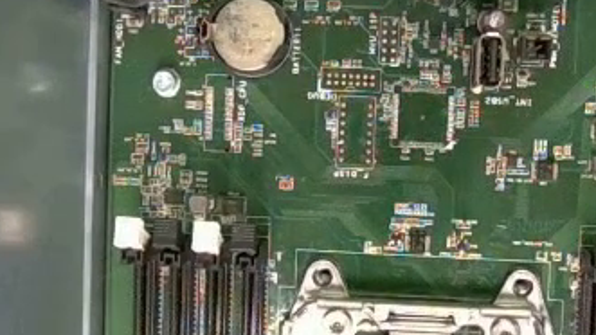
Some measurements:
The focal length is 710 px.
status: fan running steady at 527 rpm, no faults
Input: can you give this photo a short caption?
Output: close-up of a green circuit board
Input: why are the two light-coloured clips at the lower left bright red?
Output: they're white, not red
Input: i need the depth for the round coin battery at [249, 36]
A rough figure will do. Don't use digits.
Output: one hundred ninety-three millimetres
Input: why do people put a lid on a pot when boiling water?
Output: a lid traps heat so the water boils faster.
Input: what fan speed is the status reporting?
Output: the fan is running at 527 rpm.
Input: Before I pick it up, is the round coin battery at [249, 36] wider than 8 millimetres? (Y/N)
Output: Y
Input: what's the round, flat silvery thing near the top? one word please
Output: battery
